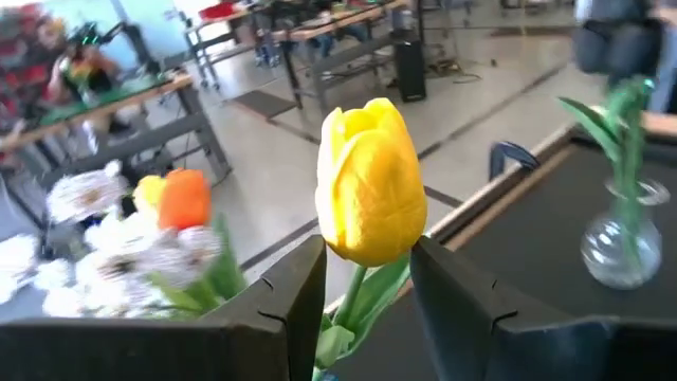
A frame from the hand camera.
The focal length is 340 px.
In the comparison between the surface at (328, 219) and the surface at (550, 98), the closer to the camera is the surface at (328, 219).
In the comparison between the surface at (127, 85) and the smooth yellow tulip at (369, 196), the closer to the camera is the smooth yellow tulip at (369, 196).
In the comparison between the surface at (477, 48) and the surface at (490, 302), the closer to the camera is the surface at (490, 302).
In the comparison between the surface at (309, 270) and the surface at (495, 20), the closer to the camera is the surface at (309, 270).
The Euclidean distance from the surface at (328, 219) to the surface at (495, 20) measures 5.78 m.
